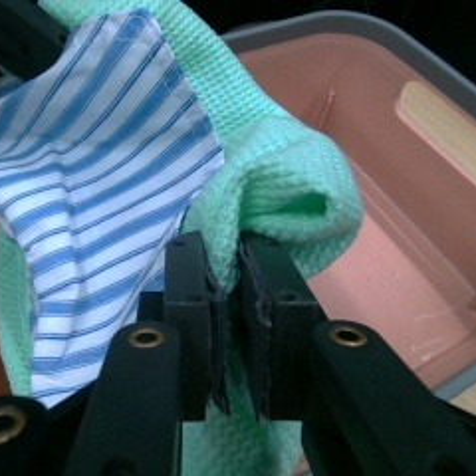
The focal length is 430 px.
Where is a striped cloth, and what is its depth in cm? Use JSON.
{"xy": [86, 153], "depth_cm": 13.4}
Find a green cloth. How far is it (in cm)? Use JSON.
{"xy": [282, 193], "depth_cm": 9.9}
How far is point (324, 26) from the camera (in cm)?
25.1
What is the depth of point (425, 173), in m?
0.25
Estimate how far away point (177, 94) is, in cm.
12.0
